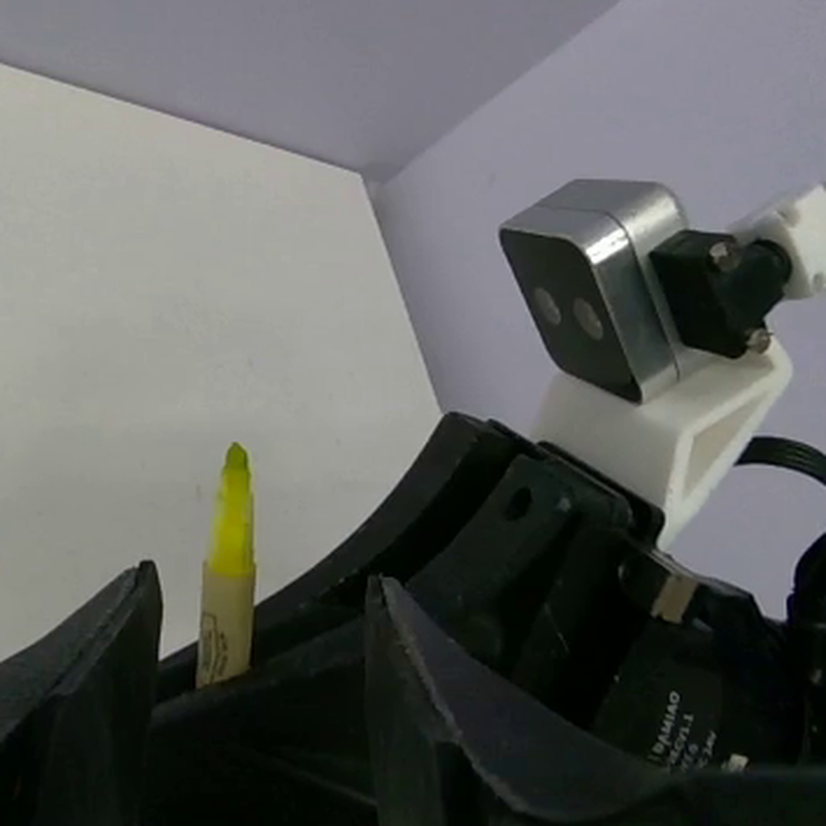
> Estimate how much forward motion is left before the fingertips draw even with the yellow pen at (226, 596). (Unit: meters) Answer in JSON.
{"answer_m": 0.019}
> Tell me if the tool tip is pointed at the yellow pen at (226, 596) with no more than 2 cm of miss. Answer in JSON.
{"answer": false}
